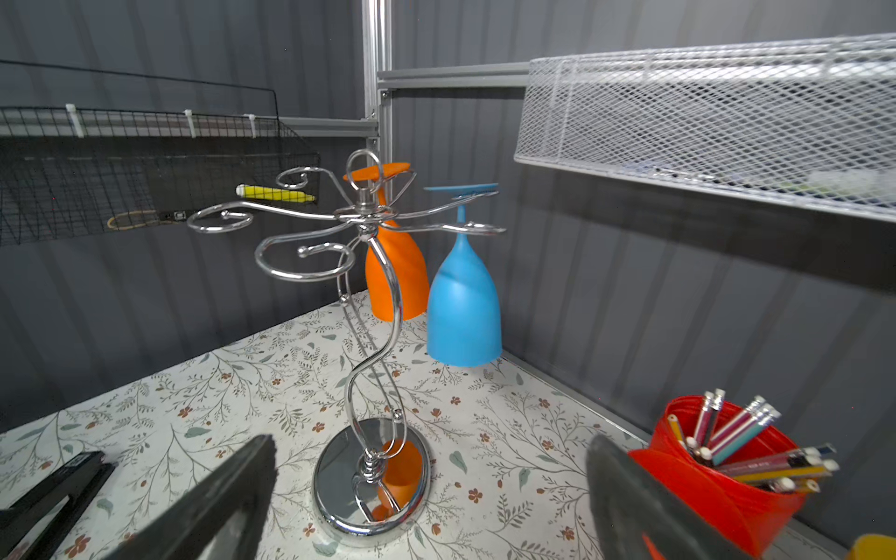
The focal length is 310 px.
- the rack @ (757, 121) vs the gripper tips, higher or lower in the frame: higher
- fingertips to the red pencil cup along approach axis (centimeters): 6
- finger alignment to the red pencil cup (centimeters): right by 22, down by 16
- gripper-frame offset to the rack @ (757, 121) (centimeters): right by 28, up by 8, forward by 22
